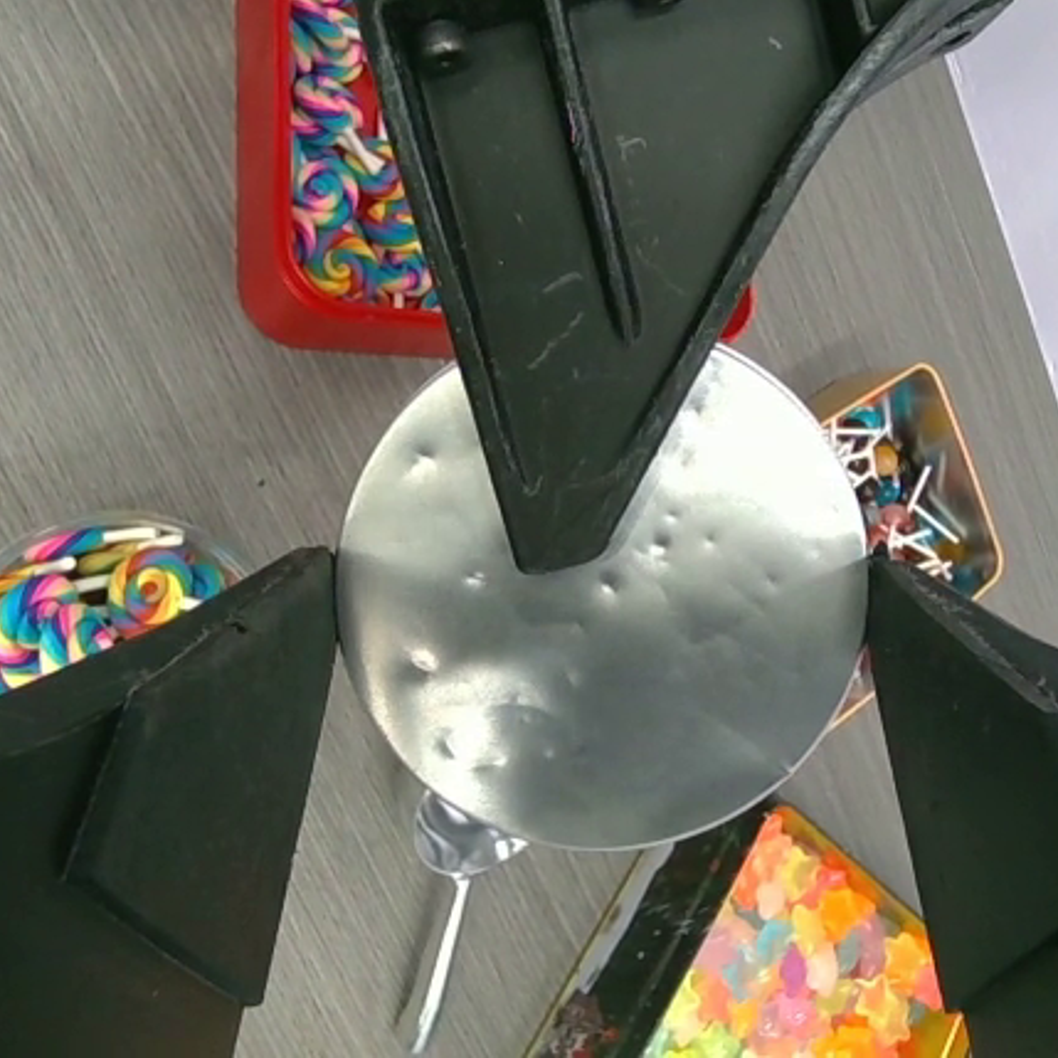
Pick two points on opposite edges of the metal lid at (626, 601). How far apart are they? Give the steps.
True span ≈ 7.9 cm
Endpoints: (342, 625), (863, 582)
Span in pixels = √((863 − 342)² + (625 − 582)²) = 523 px
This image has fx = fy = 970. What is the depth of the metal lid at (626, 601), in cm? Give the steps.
Distance from the camera = focal length × true span ÷ span in pixels = 970 × 7.9 ÷ 523 = 14.7 cm
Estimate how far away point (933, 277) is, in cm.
53.2
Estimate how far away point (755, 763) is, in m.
0.147
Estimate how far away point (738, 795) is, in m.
0.147
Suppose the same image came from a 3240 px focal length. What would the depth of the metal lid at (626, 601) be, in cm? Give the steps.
Distance from the camera = focal length × true span ÷ span in pixels = 3240 × 7.9 ÷ 523 = 48.9 cm
